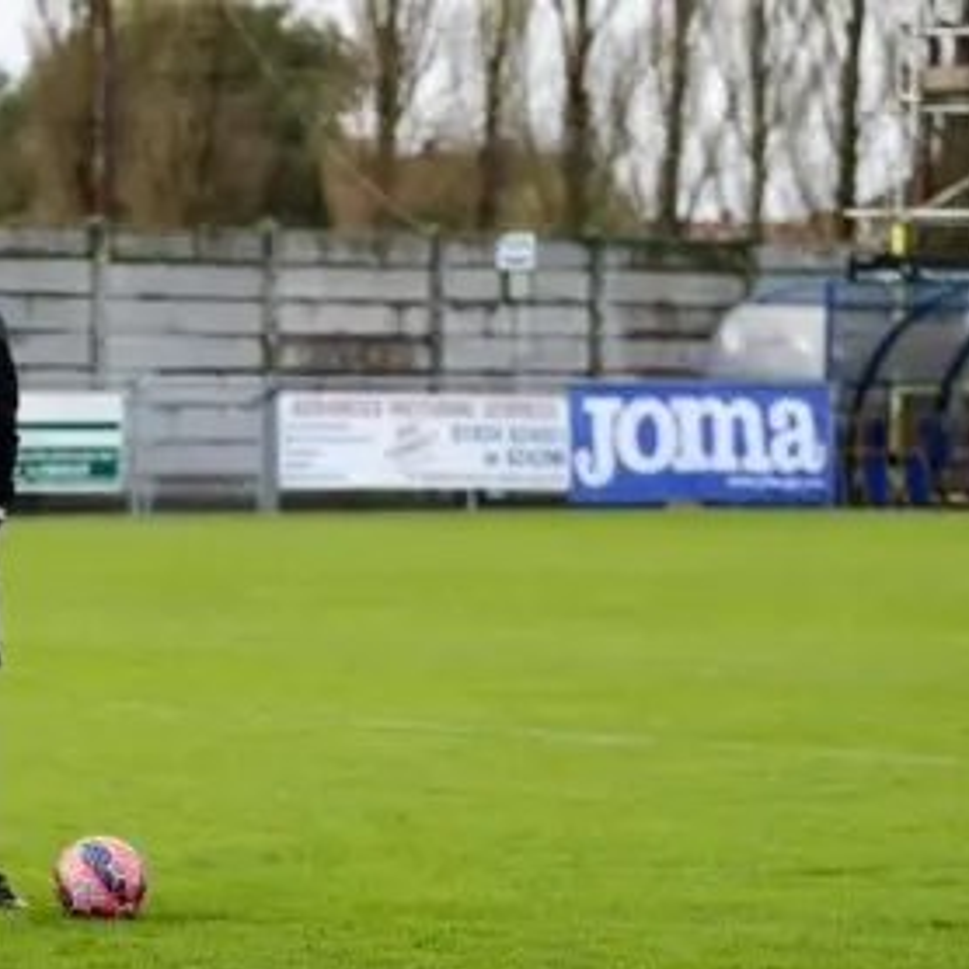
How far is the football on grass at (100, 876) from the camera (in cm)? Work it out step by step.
Endpoints: (53, 876), (146, 876)
Physical size ≈ 25.3 cm
Size in pixels = 146 − 53 = 93 px
Focal length ≈ 4020 px
Distance from the camera = focal length × physical size / size in pixels = 4020 × 25.3 / 93 = 1093.6 cm
